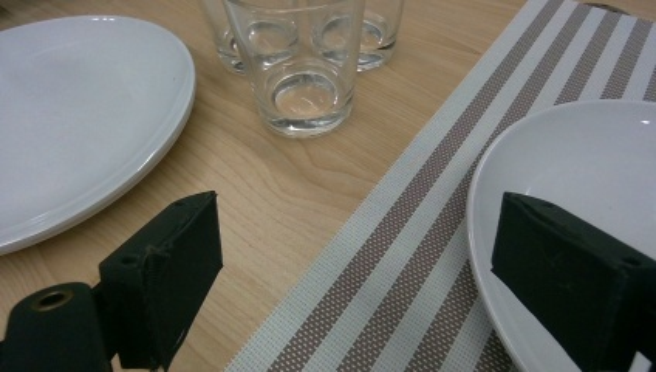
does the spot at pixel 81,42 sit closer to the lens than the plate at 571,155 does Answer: no
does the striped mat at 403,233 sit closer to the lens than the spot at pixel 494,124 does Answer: yes
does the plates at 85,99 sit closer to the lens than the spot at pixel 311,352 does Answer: no
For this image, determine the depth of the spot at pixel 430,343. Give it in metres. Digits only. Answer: 0.144
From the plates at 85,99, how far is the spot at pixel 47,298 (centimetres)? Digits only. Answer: 22.0
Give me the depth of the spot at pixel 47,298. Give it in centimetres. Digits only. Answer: 6.0
